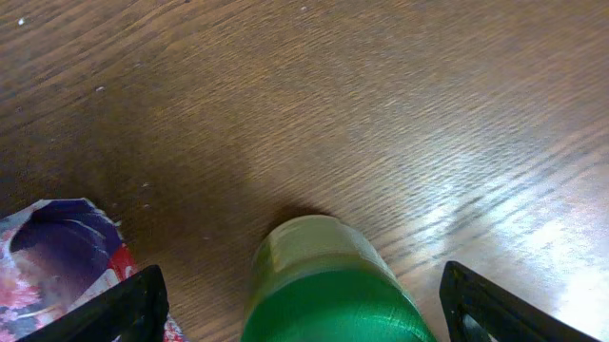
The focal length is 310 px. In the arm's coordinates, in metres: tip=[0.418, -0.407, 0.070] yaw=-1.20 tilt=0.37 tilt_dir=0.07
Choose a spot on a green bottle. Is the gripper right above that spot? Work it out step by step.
Green bottle: at (328, 295)
Where the gripper would land: (302, 280)
Error right in the picture ≈ 0.006 m
Error up in the picture ≈ 0.001 m
Picture right, in the arm's axes = (cos(yaw), sin(yaw)) = (cos(-1.20), sin(-1.20)) = (0.362, -0.932)
Picture up, in the arm's axes = (-sin(yaw), cos(yaw)) = (0.932, 0.362)
Move = error right × picture right + error up × picture up = 0.006 × (0.362, -0.932) + 0.001 × (0.932, 0.362) = (0.003, -0.005) m
Goal = tip + move = (0.418, -0.407) + (0.003, -0.005) = (0.421, -0.412) m
Distance to move = √(0.003² + (-0.005)²) = 0.006 m
Lined up (within 0.02 m)? 0.006 < 0.02, so yes
